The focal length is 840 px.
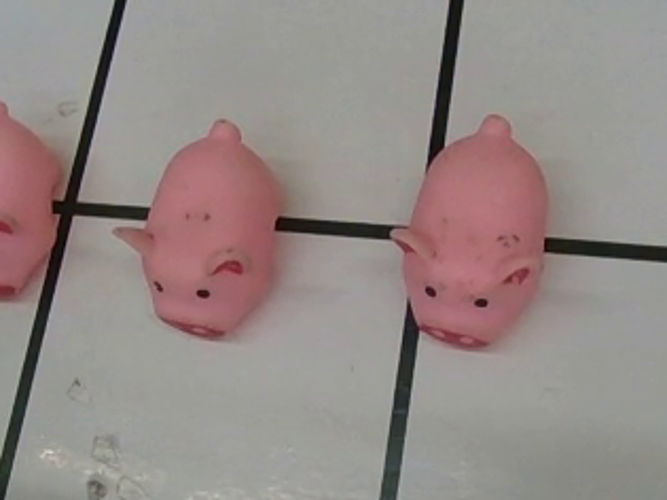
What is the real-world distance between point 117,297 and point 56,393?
0.029 m

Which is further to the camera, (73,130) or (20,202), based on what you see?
(73,130)

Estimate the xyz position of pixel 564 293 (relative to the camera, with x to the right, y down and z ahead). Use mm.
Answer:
(55, 10, 197)

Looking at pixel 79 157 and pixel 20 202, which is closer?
pixel 20 202

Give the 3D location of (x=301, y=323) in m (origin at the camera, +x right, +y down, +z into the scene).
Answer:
(-0.008, 0.018, 0.210)

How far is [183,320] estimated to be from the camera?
7.92 inches

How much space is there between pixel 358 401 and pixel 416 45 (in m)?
0.097

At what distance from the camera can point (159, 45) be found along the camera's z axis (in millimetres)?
247

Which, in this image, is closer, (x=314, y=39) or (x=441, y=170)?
(x=441, y=170)

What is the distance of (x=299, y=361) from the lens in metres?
0.207

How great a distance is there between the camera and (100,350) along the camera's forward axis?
0.721 ft

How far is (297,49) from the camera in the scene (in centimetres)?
23.6

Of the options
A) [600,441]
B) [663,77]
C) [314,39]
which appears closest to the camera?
[600,441]

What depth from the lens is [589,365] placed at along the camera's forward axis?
191 millimetres

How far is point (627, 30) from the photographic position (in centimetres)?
21.6

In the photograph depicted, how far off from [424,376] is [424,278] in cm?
2.8

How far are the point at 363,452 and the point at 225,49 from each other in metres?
0.120

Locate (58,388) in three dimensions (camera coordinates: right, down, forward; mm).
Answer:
(-72, 36, 219)

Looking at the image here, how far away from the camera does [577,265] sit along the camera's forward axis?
199 mm

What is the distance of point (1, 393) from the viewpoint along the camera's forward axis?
0.222m

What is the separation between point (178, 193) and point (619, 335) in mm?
108

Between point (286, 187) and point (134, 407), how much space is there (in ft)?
0.226

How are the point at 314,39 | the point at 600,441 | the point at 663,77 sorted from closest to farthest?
the point at 600,441
the point at 663,77
the point at 314,39
